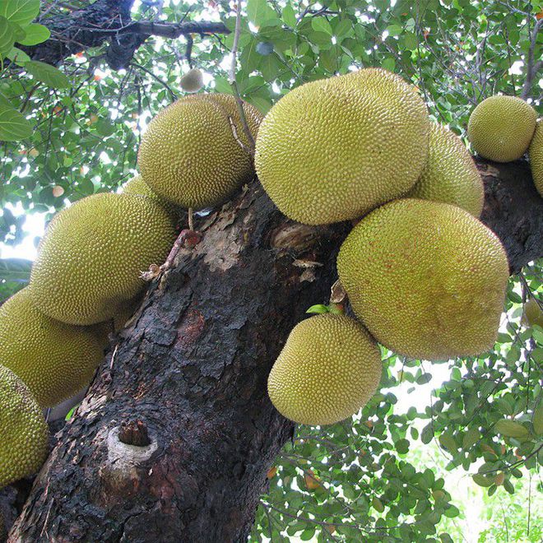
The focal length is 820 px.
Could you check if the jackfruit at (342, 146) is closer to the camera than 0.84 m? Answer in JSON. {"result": false}
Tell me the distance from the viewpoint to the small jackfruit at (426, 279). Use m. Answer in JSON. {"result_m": 1.51}
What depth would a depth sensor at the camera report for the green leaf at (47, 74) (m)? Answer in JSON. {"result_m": 1.97}
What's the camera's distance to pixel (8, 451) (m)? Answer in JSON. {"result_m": 1.51}
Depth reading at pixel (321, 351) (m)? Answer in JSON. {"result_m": 1.52}
